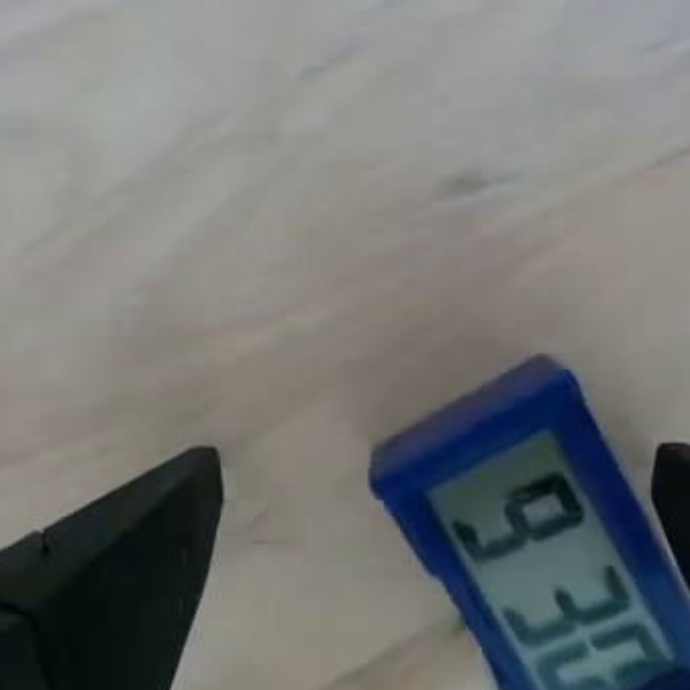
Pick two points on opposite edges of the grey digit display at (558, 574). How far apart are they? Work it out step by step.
True size ~ 2.3 cm
Edge pixels: (492, 612), (611, 545)
Apparent size = sqrt((611 - 492)**2 + (612 - 545)**2) = 137 px
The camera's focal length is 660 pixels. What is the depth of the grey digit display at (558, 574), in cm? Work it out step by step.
Distance = focal length * true size / apparent size = 660 * 2.3 / 137 = 11.1 cm
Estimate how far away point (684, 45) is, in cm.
11.1
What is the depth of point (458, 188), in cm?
11.5
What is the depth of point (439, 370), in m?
0.120
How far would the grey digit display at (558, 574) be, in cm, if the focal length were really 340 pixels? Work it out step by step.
Distance = focal length * true size / apparent size = 340 * 2.3 / 137 = 5.7 cm
